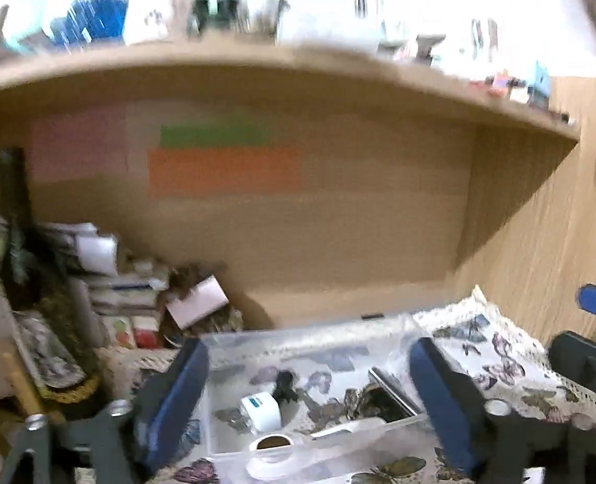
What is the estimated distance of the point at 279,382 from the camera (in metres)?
0.342

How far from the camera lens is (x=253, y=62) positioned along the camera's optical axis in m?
0.187

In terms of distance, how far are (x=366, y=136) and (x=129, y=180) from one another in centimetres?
33.3

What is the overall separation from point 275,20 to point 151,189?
0.835ft

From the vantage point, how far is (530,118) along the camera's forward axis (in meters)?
0.259

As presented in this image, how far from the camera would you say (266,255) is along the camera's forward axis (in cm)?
46.4

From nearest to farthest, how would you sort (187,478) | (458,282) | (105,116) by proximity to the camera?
(187,478) → (105,116) → (458,282)

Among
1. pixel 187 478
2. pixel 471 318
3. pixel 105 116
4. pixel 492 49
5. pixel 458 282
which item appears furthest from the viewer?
pixel 458 282

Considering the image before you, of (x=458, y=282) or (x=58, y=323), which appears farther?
(x=458, y=282)

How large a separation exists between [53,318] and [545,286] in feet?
1.973

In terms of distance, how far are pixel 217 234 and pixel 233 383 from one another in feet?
0.650

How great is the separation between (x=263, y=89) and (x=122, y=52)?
0.174 m

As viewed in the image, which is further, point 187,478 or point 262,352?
point 262,352

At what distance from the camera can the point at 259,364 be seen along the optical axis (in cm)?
39.3

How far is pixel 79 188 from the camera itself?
0.351 meters

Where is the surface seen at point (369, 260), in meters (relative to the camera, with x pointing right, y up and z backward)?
(0.116, -0.030, -0.517)

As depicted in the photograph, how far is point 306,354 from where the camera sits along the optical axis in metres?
0.416

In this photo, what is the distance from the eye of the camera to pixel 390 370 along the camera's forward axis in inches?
15.45

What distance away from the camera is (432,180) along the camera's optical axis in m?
0.502

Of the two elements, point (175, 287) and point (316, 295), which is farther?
point (316, 295)

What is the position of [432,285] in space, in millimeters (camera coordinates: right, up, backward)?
(258, -82, -577)

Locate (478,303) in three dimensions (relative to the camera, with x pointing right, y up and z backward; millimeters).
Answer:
(316, -105, -495)

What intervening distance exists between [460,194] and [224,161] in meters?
0.409
